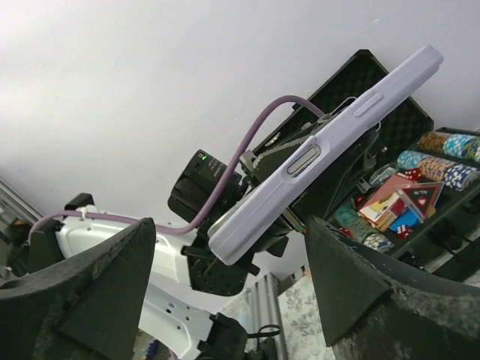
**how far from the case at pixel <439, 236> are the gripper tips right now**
16 in.

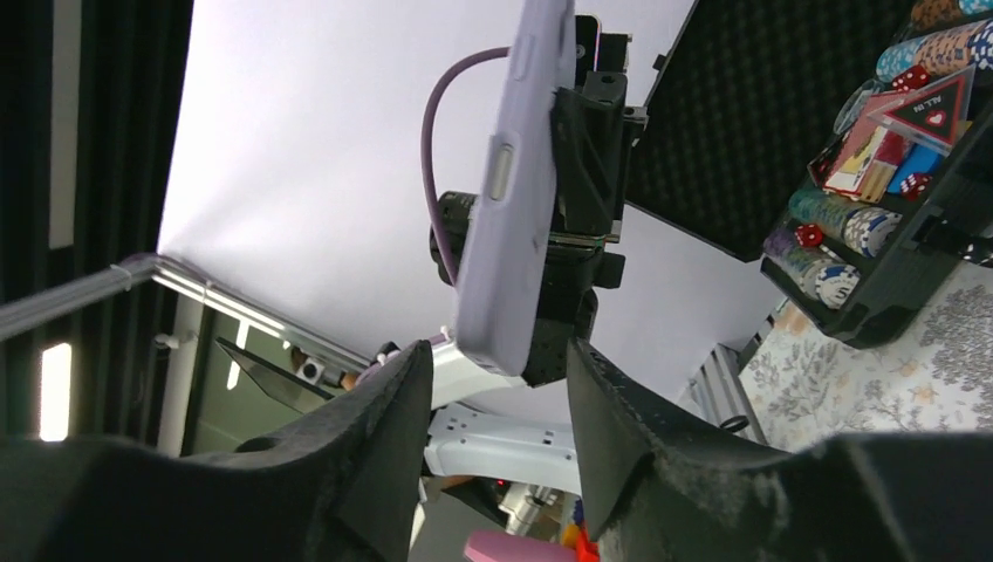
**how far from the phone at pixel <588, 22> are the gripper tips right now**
9 in.

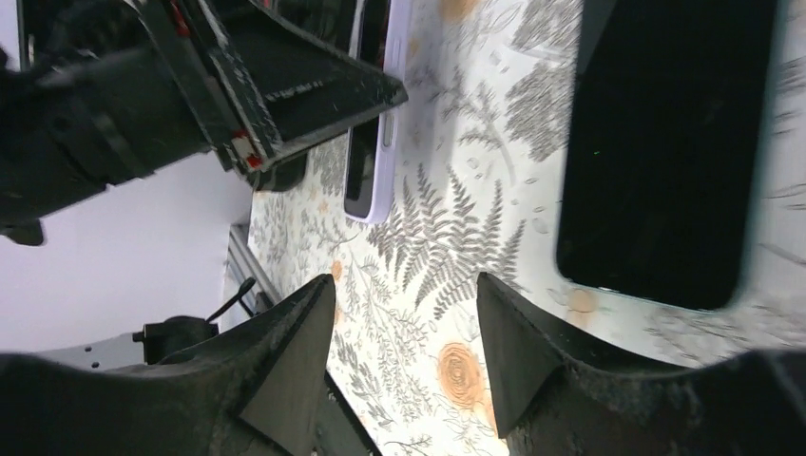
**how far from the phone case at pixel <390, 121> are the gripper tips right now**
4 in.

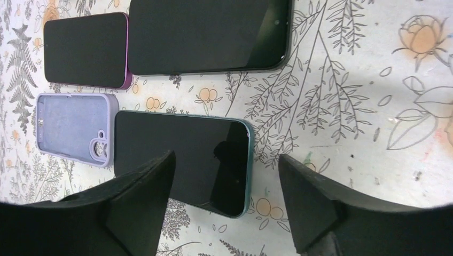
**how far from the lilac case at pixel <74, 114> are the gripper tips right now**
8 in.

